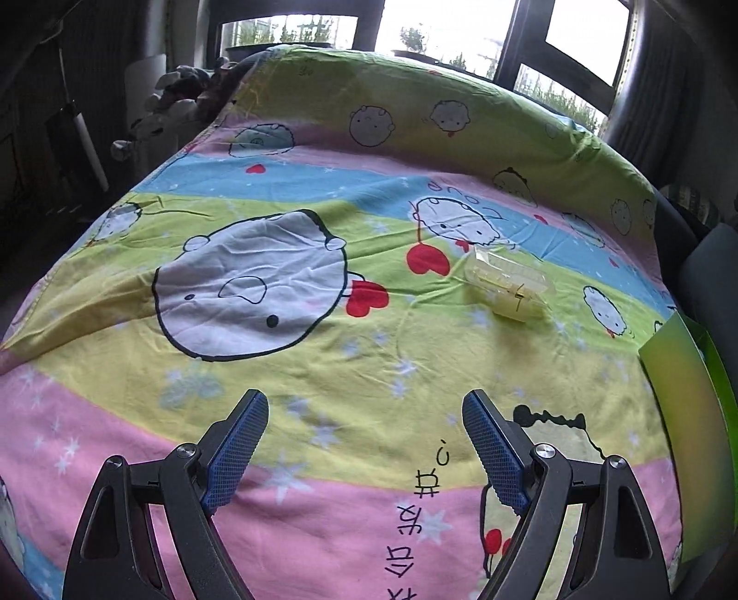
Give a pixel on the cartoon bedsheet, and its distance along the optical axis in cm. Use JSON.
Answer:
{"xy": [322, 360], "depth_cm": 16.5}

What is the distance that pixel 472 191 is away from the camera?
37.1 centimetres

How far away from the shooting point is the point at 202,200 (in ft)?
0.830

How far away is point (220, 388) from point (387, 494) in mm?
105

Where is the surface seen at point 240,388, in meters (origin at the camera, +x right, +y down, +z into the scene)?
(-0.070, 0.040, 0.143)

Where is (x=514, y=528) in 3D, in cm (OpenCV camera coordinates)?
(7.7, 11.0, 10.2)

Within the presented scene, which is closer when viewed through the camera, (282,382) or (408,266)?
(282,382)

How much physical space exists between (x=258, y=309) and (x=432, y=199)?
9.83 inches

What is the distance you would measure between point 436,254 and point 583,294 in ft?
0.630

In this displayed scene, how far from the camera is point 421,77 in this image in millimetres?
373

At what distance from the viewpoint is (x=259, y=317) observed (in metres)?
0.176

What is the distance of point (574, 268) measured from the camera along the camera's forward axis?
0.294m

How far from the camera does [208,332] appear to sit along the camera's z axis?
16.4 centimetres

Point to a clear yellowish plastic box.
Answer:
(506, 288)

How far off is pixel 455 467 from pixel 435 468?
1.1 centimetres

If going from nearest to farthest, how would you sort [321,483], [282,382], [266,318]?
[321,483], [282,382], [266,318]

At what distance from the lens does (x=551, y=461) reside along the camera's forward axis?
64 mm

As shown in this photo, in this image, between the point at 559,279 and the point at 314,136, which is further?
the point at 314,136

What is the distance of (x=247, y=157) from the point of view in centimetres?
33.3
